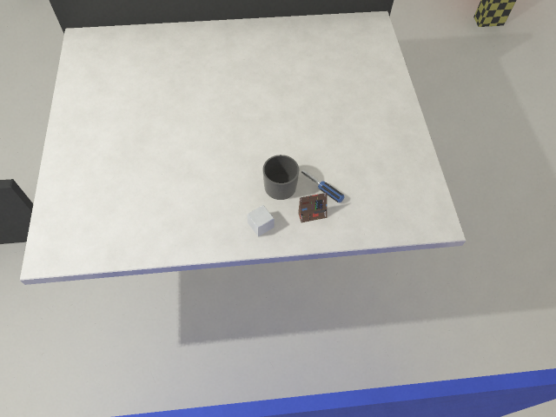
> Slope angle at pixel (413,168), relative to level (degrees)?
~0 deg
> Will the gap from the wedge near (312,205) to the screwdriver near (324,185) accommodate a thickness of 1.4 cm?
Yes
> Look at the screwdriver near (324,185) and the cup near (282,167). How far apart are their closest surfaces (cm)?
~2.1 cm
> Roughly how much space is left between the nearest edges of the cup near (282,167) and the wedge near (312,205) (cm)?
~4.4 cm
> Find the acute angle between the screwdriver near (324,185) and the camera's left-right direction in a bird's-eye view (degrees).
~41 deg
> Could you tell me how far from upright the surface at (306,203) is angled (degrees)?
~21 deg
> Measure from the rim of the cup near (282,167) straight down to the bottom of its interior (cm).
~6.7 cm
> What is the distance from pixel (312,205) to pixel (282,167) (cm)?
~13.3 cm
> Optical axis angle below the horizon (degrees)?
~59 deg
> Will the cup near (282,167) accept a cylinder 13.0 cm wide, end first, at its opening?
No
